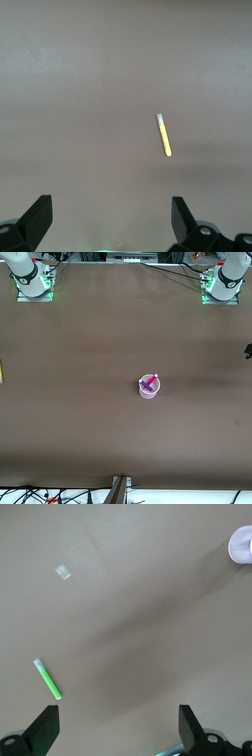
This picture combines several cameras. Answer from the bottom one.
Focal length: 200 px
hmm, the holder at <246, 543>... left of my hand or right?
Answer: right
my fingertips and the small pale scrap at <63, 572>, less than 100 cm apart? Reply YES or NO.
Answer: YES
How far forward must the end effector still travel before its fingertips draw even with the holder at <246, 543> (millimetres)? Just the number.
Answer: 260
